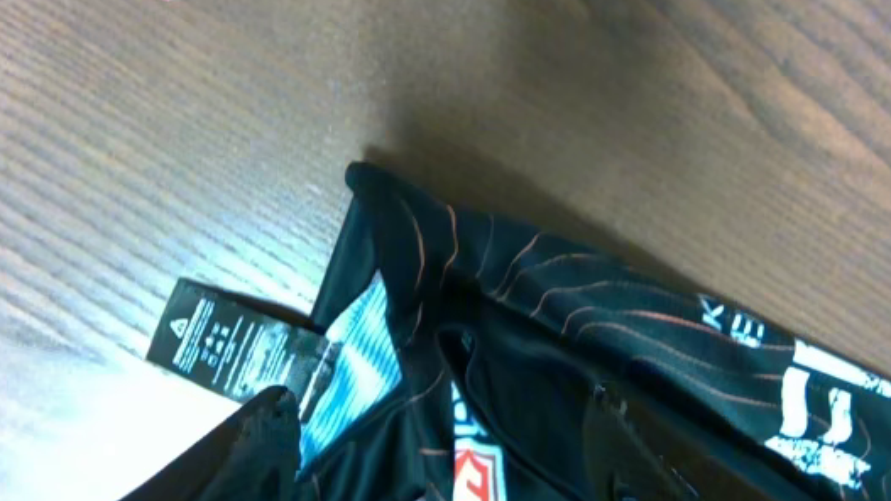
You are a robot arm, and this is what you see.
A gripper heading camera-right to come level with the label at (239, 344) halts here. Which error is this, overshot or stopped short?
overshot
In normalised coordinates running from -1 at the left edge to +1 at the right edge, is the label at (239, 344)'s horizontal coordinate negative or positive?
negative
